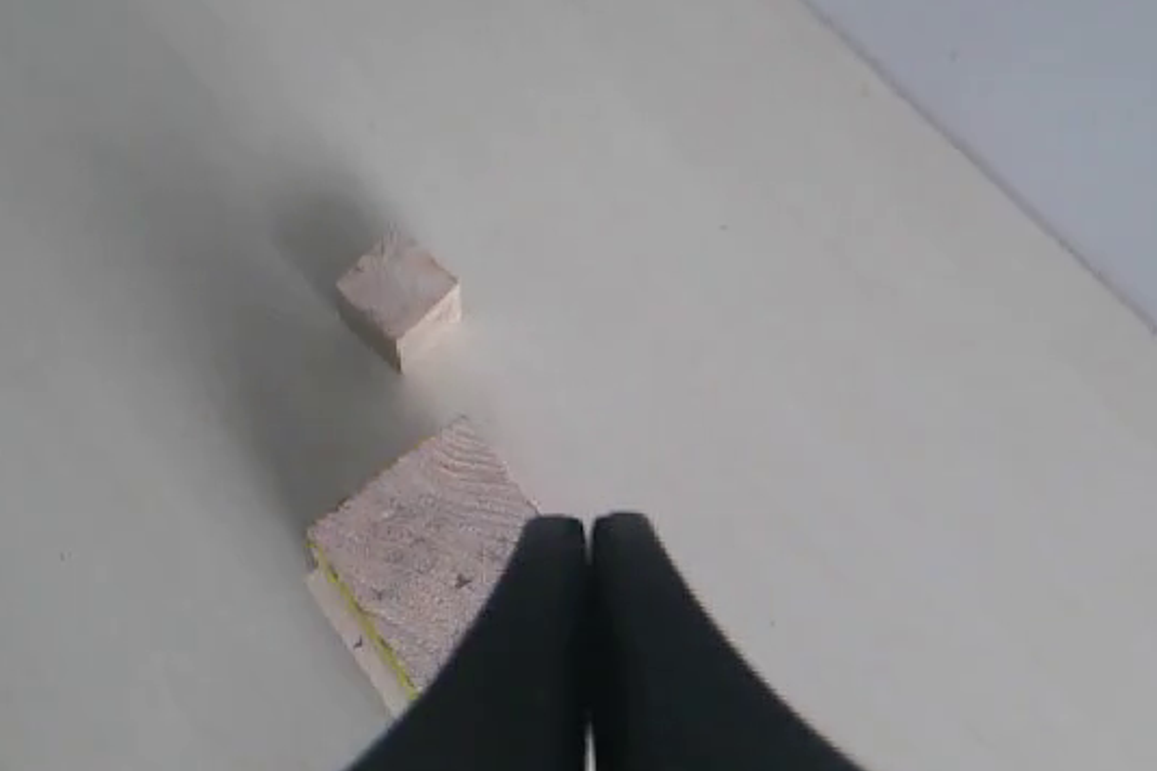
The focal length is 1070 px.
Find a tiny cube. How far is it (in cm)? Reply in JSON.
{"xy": [401, 297], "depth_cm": 45.5}
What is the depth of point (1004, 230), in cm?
53.3
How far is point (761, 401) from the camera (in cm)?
48.9
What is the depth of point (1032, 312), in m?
0.516
